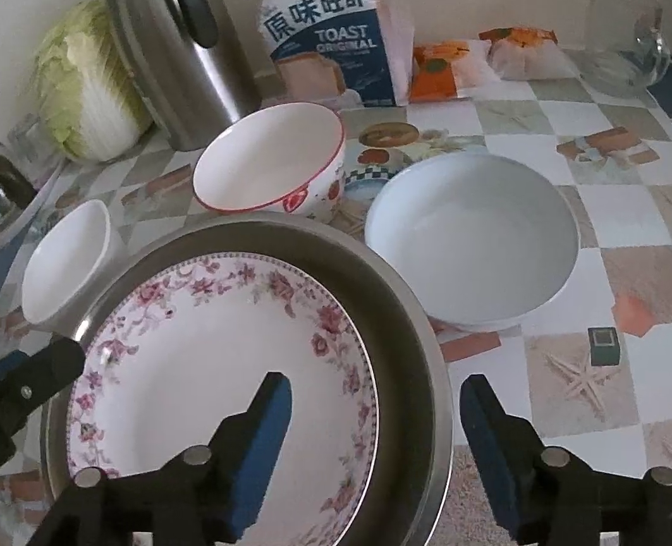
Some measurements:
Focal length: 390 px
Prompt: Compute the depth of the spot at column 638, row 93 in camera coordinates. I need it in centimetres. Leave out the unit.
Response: 29.2

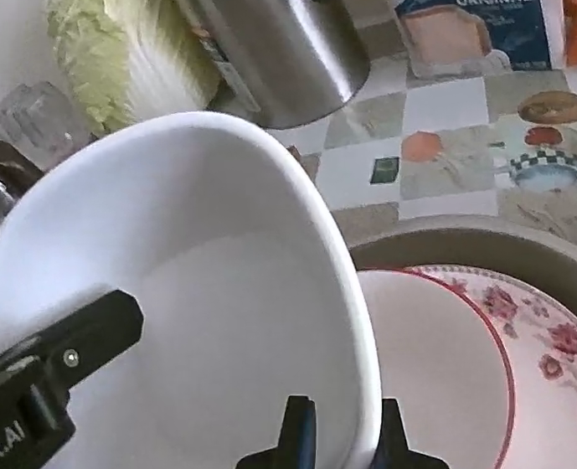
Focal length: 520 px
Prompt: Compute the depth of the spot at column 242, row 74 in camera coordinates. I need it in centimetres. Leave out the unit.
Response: 42.0

